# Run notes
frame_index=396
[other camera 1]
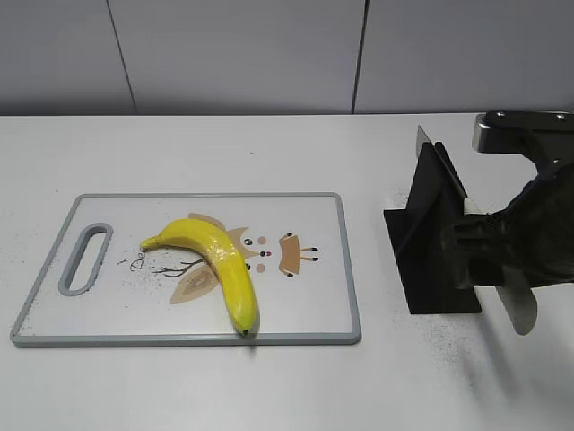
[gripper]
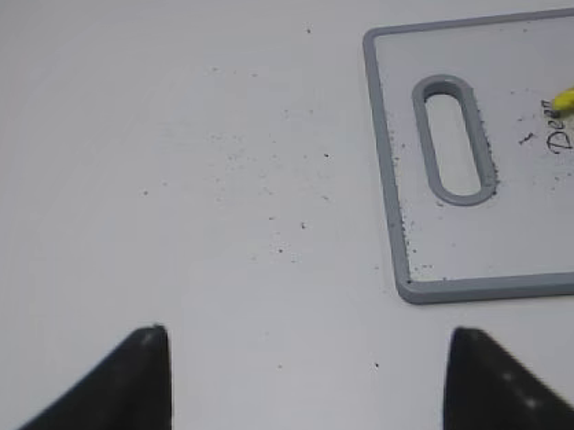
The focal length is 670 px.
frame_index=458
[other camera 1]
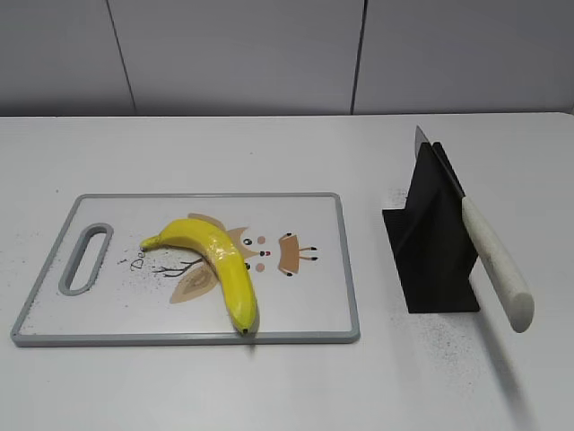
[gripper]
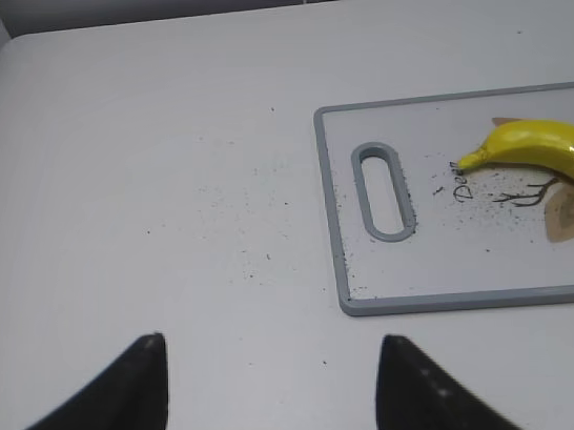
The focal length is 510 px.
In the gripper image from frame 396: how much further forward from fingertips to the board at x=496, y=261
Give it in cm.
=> 23.5
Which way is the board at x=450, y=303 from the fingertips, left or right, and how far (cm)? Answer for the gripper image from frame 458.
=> 12.7 right
